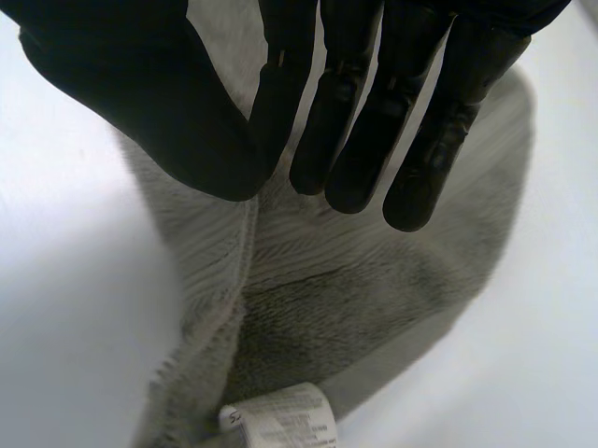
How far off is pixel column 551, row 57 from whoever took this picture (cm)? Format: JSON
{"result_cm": 43.6}
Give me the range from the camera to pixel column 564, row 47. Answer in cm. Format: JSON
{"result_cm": 45.8}
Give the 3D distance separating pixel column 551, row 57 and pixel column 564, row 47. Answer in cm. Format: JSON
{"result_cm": 4.5}
